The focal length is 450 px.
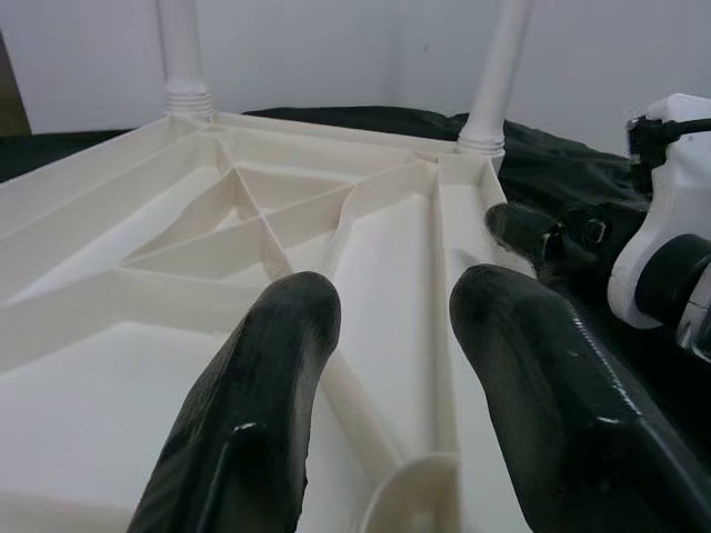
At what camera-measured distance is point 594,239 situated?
0.776 ft

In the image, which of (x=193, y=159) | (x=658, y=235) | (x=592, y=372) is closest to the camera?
(x=592, y=372)

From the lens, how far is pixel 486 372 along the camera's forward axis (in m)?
0.08

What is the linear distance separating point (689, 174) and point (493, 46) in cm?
22.2

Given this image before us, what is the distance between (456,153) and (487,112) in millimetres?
43

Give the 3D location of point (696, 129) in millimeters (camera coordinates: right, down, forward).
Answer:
(155, -62, 207)

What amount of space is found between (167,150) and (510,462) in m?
0.33

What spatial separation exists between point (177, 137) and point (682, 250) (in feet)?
1.21

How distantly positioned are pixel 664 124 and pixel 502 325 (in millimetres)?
198

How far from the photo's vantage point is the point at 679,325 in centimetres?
21.1

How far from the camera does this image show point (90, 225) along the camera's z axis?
0.25 metres

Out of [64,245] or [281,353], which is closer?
[281,353]

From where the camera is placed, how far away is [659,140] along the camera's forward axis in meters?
0.22

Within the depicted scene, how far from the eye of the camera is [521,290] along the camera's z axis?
79 mm

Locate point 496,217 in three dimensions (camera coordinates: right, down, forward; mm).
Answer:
(88, -31, 292)

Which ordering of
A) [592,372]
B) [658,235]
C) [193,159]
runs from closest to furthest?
[592,372], [658,235], [193,159]

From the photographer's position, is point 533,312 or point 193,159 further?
point 193,159

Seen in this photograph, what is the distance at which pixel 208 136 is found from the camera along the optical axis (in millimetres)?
379

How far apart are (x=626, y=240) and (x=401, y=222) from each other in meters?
0.14

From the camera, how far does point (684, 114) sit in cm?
21.1

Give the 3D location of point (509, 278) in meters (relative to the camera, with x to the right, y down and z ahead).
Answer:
(0.029, 0.002, 0.086)

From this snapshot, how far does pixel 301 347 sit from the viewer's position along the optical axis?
6.9 centimetres
